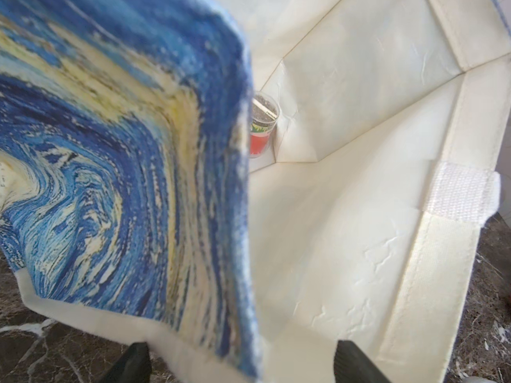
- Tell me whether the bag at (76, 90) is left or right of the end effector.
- Left, I think.
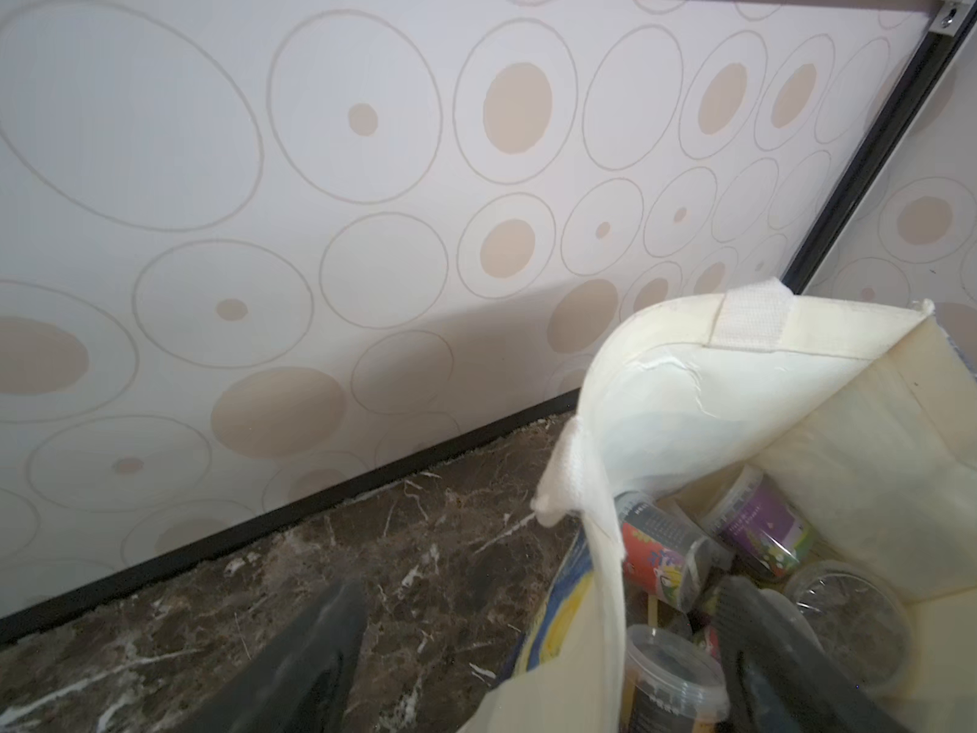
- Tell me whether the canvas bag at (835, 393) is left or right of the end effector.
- Right, I think.
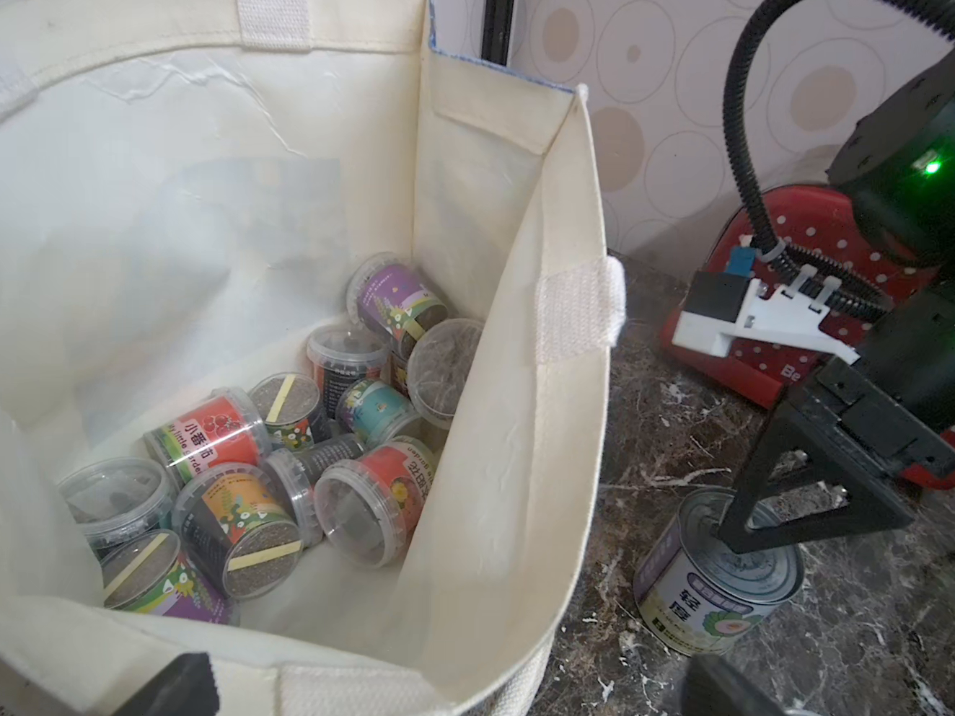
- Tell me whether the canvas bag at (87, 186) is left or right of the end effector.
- Left, I think.
